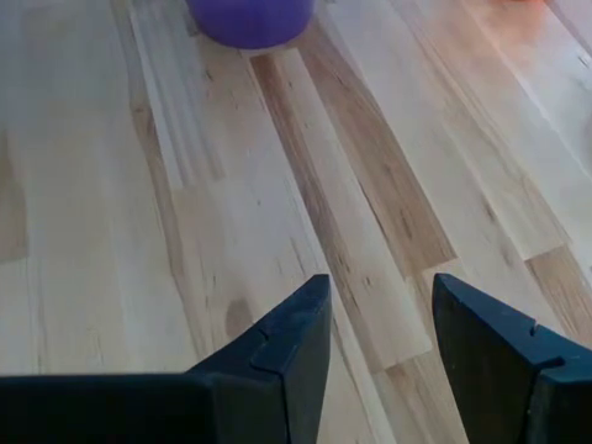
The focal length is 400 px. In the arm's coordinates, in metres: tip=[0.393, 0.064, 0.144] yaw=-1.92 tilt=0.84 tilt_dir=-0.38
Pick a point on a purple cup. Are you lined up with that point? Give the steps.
Purple cup: at (248, 24)
Going straight down, the gripper lands at: (359, 366)
Offset right in the image ≈ -0.092 m
Offset up in the image ≈ 0.265 m
Image right, in the arm's axes = (cos(yaw), sin(yaw)) = (cos(-1.92), sin(-1.92)) = (-0.342, -0.940)
Image up, in the arm's axes = (-sin(yaw), cos(yaw)) = (0.940, -0.342)
Move = offset right × image right + offset up × image up = -0.092 × (-0.342, -0.940) + 0.265 × (0.940, -0.342) = (0.281, -0.004) m
Goal = tip + move = (0.393, 0.064) + (0.281, -0.004) = (0.674, 0.060) m
Length of the move = √(0.281² + (-0.004)²) = 0.281 m
Lined up (within 0.02 m)? 0.281 ≥ 0.02, so no
